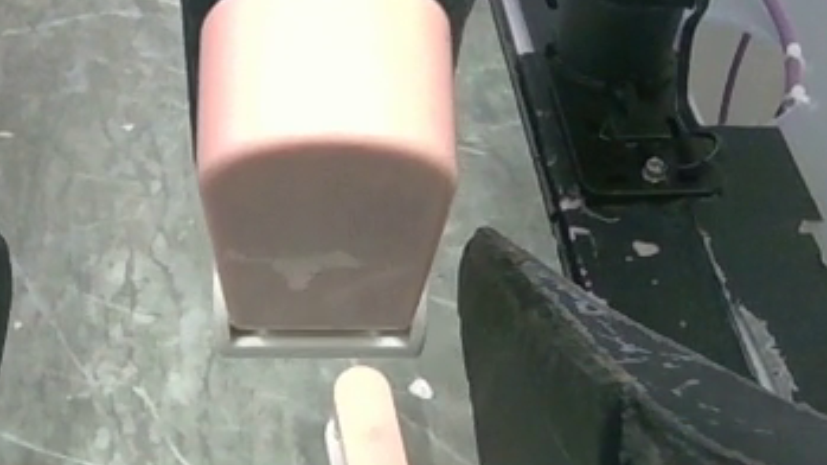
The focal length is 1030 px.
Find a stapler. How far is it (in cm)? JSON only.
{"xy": [325, 136], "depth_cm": 7.8}
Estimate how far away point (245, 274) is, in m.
0.107
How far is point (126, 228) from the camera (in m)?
0.503
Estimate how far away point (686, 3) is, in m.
0.495
